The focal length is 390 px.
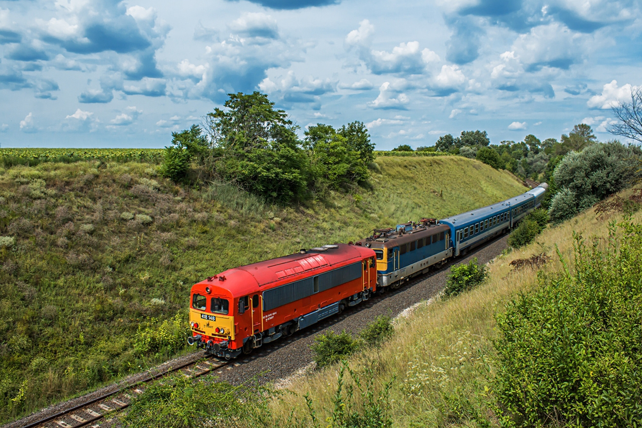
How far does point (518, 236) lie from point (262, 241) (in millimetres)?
16487

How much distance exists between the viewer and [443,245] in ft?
79.2

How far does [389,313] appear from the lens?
16.4 m

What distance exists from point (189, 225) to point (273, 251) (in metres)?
5.23

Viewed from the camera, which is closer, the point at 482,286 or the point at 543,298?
the point at 543,298

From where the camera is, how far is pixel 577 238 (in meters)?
5.42

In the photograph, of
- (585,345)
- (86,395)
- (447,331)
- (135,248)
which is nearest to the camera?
(585,345)

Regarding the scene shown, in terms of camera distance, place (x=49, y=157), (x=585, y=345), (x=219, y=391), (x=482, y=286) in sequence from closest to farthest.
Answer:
1. (x=585, y=345)
2. (x=219, y=391)
3. (x=482, y=286)
4. (x=49, y=157)

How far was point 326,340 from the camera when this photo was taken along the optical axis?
11550mm

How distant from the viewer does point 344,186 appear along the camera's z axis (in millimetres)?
39892

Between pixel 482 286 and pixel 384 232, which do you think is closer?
pixel 482 286

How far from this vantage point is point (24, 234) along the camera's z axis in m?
16.8

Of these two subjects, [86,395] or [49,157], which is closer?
[86,395]

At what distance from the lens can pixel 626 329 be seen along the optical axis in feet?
12.2

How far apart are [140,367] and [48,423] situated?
10.2 ft

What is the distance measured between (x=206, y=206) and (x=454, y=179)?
4480 centimetres

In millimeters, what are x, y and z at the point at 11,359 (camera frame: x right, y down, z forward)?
(-10150, 4787, 12695)

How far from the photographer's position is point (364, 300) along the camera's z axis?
18979 mm

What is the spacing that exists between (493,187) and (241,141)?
167 ft

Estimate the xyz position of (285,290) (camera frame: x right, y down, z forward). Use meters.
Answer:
(-1.29, 2.78, 14.08)

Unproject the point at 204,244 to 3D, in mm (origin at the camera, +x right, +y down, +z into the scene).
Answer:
(-6516, 1716, 21533)

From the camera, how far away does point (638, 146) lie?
24570 mm

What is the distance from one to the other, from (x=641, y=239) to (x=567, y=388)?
2.63 meters
